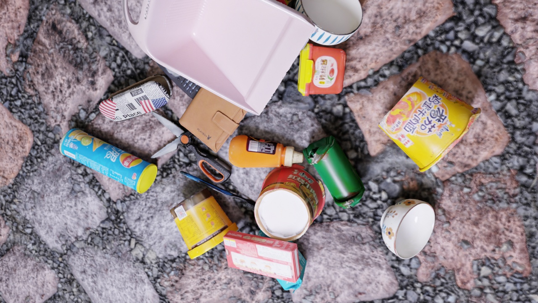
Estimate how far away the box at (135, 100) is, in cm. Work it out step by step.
Edges: (103, 115), (171, 84)
Actual size ≈ 15.6 cm
Apparent size = √((171 − 103)² + (115 − 84)²) = 75 px
Focal length ≈ 390 px
Depth = focal length × actual size ÷ apparent size = 390 × 15.6 ÷ 75 = 81.1 cm
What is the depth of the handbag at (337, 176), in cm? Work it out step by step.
Edges: (314, 141), (356, 204)
Actual size ≈ 14.0 cm
Apparent size = √((356 − 314)² + (204 − 141)²) = 76 px
Depth = focal length × actual size ÷ apparent size = 390 × 14.0 ÷ 76 = 71.8 cm
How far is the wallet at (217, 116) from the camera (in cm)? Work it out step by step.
Edges: (189, 103), (233, 132)
Actual size ≈ 10.6 cm
Apparent size = √((233 − 189)² + (132 − 103)²) = 53 px
Depth = focal length × actual size ÷ apparent size = 390 × 10.6 ÷ 53 = 78.0 cm
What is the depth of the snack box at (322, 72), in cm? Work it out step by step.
Edges: (307, 43), (307, 95)
Actual size ≈ 9.6 cm
Apparent size = 95 − 43 = 52 px
Depth = focal length × actual size ÷ apparent size = 390 × 9.6 ÷ 52 = 72.0 cm
